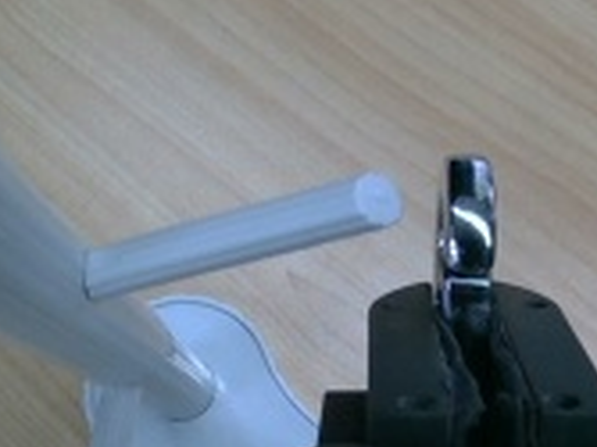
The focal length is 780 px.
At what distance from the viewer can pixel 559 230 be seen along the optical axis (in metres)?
0.264

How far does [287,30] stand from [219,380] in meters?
0.132

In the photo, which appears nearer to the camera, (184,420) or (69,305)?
(69,305)

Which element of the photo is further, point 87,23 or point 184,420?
point 87,23

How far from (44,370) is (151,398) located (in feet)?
0.247

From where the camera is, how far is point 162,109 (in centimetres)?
28.7

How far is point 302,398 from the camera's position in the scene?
237 millimetres

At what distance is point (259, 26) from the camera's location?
0.970 feet

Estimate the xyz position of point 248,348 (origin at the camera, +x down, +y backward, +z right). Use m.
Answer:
(0.039, -0.244, -0.015)

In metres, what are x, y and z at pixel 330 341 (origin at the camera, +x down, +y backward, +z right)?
(0.039, -0.256, 0.011)

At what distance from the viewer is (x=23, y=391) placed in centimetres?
25.6

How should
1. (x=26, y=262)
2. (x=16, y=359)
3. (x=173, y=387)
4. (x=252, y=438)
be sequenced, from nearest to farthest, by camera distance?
(x=26, y=262) → (x=173, y=387) → (x=252, y=438) → (x=16, y=359)

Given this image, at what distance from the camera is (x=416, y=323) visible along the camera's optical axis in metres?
0.101

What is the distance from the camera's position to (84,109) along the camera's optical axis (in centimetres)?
28.8

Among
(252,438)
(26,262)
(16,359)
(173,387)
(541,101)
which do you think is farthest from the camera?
(541,101)

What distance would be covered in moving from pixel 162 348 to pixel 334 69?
14.9cm

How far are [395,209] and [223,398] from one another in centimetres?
15.7

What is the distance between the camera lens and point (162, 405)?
210 millimetres

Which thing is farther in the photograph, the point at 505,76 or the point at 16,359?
the point at 505,76

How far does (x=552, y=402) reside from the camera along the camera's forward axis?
0.076 metres

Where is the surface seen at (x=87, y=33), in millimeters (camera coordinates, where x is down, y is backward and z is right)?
(-67, -298, -74)

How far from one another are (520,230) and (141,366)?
0.497 feet

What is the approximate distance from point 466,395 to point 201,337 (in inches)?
6.47
